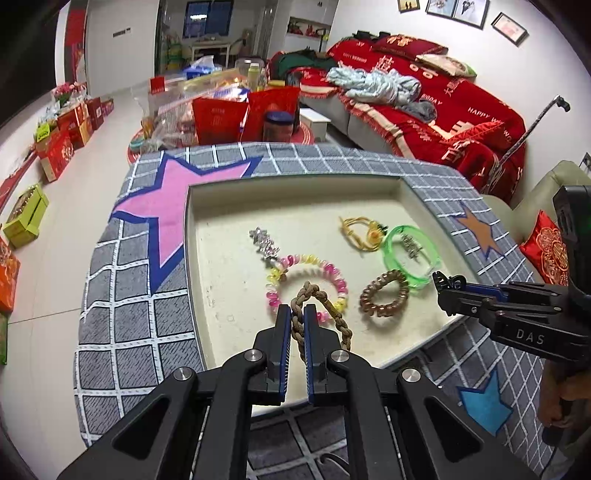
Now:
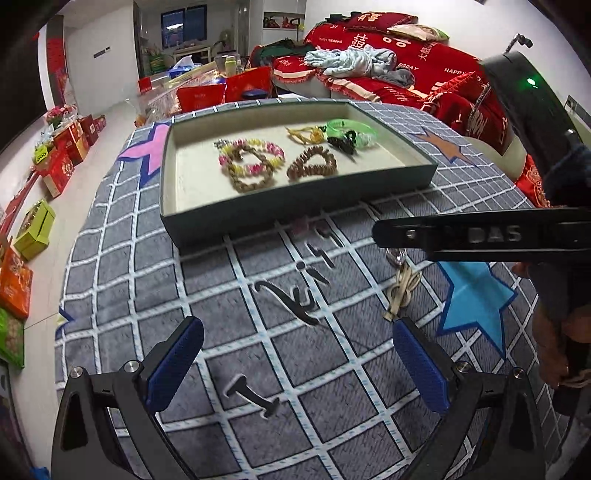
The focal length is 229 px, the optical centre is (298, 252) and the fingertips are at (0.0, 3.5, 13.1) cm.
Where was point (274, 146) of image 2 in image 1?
[334, 271]
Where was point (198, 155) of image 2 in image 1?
[228, 245]
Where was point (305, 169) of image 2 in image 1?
[376, 308]
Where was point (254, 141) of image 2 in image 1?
[308, 258]
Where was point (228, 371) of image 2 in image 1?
out of view
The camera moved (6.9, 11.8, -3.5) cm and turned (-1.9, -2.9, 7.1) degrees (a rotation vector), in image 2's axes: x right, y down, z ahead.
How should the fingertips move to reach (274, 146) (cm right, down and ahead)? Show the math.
In image 1: (334, 271)
Lens distortion: too large to triangulate
Estimated depth ≈ 24.4 cm
Right of the camera ≈ -2.8 cm
Down from the camera ≈ -12.3 cm
Offset = (right, down, depth) - fingertips = (-2.8, -12.3, 24.4) - (0.0, 3.5, 13.1) = (-2.8, -15.8, 11.3) cm
Between the fingers? no
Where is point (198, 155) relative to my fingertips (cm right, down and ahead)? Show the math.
In image 1: (228, 245)
Lens distortion: too large to triangulate
Estimated depth ≈ 25.1 cm
Right of the camera ≈ -12.6 cm
Down from the camera ≈ -12.4 cm
Offset = (right, down, depth) - fingertips = (-12.6, -12.4, 25.1) - (0.0, 3.5, 13.1) = (-12.6, -15.9, 12.0) cm
Between the fingers? no
